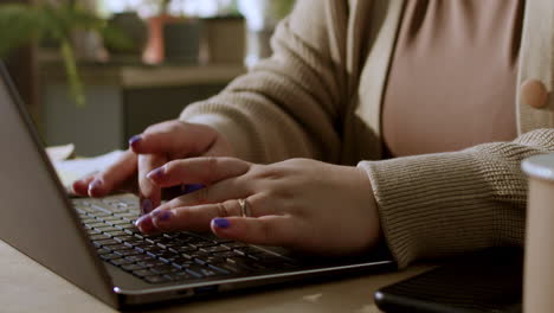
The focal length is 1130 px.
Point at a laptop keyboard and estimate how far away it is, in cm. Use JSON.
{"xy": [168, 248], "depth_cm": 94.8}
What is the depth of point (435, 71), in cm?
140.1
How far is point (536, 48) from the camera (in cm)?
125.7
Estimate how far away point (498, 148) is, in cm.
104.2
